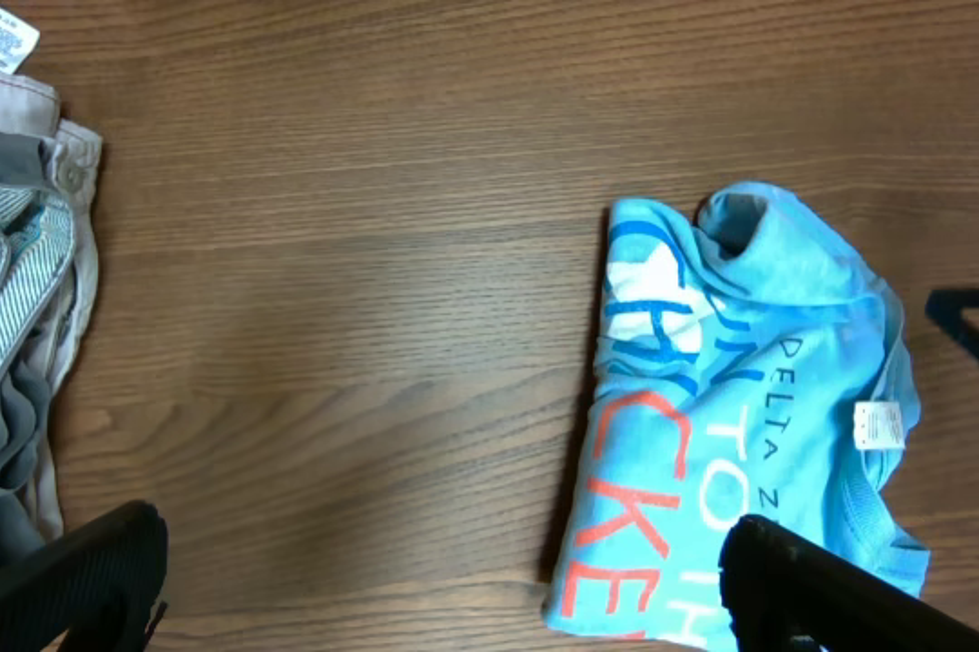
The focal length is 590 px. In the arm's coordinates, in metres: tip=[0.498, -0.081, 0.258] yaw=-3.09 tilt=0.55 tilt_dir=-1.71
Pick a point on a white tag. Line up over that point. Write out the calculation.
White tag: at (878, 433)
Going straight down, the gripper lands at: (393, 419)
Error right in the picture: about 0.269 m
Error up in the picture: about -0.003 m
Picture right, in the arm's axes = (cos(yaw), sin(yaw)) = (cos(-3.09), sin(-3.09)) = (-0.999, -0.052)
Picture up, in the arm's axes = (-sin(yaw), cos(yaw)) = (0.052, -0.999)
Move = error right * picture right + error up * picture up = 0.269 * (-0.999, -0.052) + (-0.003) * (0.052, -0.999) = (-0.269, -0.011) m
New position = tip + move = (0.498, -0.081) + (-0.269, -0.011) = (0.229, -0.092) m
Length of the move = sqrt((-0.269)^2 + (-0.011)^2) = 0.269 m
Already lined up (within 0.02 m)? 0.269 >= 0.02, so no
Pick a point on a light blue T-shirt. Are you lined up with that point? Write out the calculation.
Light blue T-shirt: at (755, 319)
Going straight down, the gripper lands at: (393, 419)
Error right in the picture: about 0.207 m
Error up in the picture: about 0.061 m
Picture right, in the arm's axes = (cos(yaw), sin(yaw)) = (cos(-3.09), sin(-3.09)) = (-0.999, -0.052)
Picture up, in the arm's axes = (-sin(yaw), cos(yaw)) = (0.052, -0.999)
Move = error right * picture right + error up * picture up = 0.207 * (-0.999, -0.052) + 0.061 * (0.052, -0.999) = (-0.204, -0.072) m
New position = tip + move = (0.498, -0.081) + (-0.204, -0.072) = (0.294, -0.153) m
Length of the move = sqrt((-0.204)^2 + (-0.072)^2) = 0.216 m
Lined up (within 0.02 m)? 0.216 >= 0.02, so no
